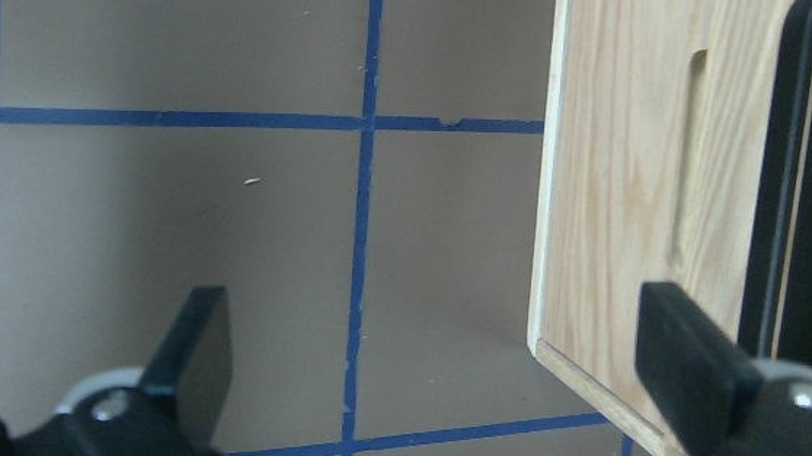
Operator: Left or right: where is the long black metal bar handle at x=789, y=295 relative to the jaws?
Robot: right
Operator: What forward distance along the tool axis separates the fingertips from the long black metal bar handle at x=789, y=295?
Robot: 10.4 centimetres
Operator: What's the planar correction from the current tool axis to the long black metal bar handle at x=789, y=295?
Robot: 14.6 centimetres to the right; 4.4 centimetres down
